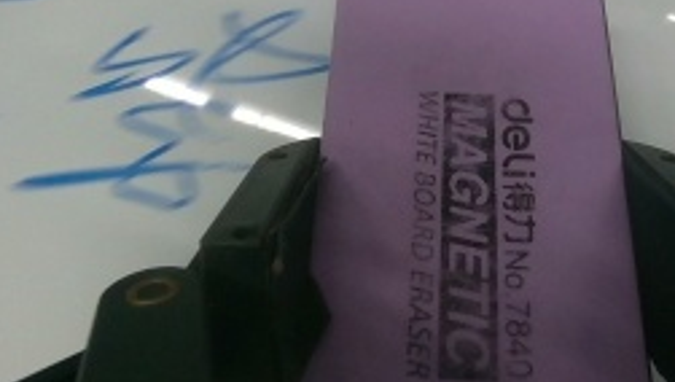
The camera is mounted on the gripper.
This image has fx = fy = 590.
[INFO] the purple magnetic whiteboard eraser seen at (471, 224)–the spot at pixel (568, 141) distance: 1.9 cm.
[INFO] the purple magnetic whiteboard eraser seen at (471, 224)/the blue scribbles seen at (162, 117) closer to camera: The purple magnetic whiteboard eraser.
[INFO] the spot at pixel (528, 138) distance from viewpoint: 8.3 cm.
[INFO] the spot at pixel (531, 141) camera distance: 8.3 cm.
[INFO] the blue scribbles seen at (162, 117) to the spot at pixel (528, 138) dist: 8.7 cm.
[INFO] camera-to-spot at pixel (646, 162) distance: 7.8 cm.
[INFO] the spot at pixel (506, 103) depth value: 8.5 cm.
